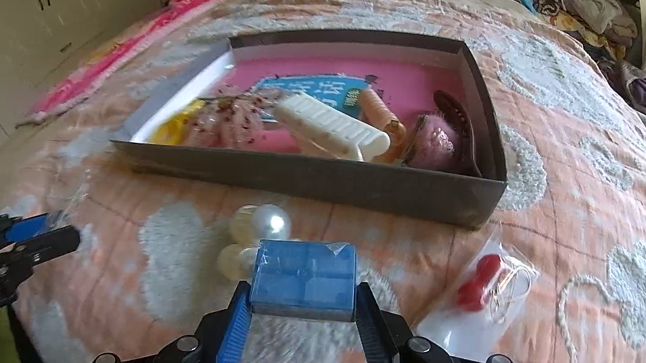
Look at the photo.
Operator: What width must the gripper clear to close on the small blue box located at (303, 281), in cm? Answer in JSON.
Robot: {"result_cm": 4.1}
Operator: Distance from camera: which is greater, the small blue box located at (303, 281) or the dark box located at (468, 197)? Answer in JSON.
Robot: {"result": "dark box"}
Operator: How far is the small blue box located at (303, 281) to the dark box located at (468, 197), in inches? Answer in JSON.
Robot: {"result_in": 3.8}
